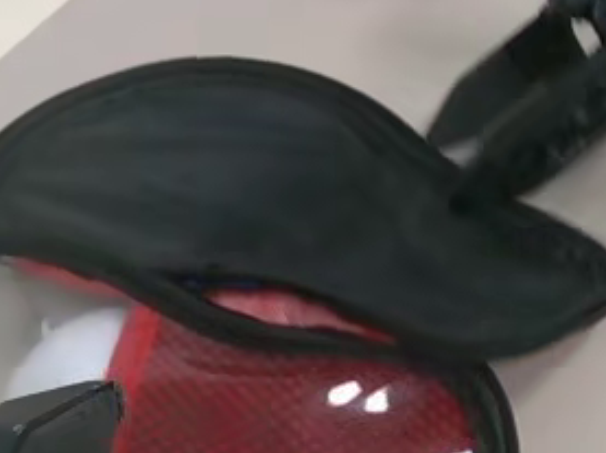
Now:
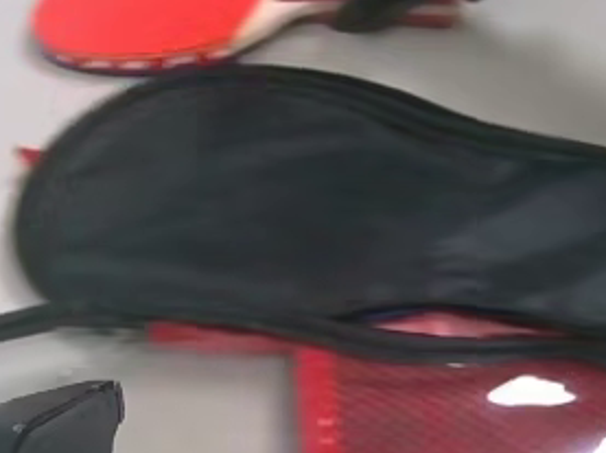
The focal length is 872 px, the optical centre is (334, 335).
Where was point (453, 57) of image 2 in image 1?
out of view
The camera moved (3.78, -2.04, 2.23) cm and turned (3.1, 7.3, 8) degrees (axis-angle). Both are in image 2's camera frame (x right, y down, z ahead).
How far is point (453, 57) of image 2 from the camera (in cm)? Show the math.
Same point in image 1: out of view, so can't triangulate
Depth ≈ 41.1 cm
